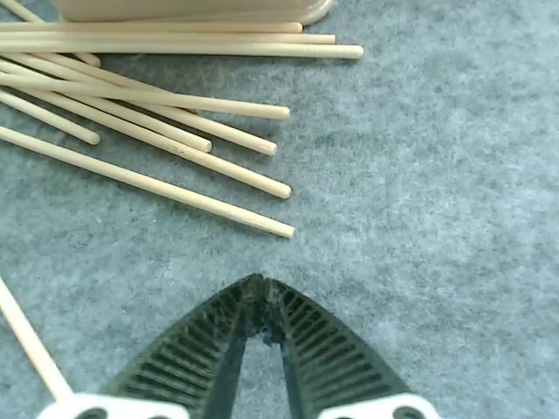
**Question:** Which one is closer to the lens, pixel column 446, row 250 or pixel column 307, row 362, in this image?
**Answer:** Pixel column 307, row 362

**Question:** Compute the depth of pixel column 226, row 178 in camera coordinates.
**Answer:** Roughly 16.9 centimeters

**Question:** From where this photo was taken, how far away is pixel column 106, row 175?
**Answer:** Roughly 17.4 centimeters

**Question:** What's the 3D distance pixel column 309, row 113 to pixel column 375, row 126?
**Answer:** Roughly 2.9 centimeters

